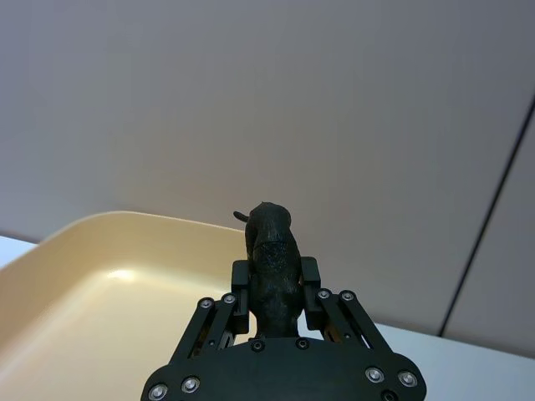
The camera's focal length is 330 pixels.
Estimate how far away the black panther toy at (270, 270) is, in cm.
16.5
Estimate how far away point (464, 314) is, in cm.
34.1
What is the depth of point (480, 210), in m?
0.292
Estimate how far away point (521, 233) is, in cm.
29.0
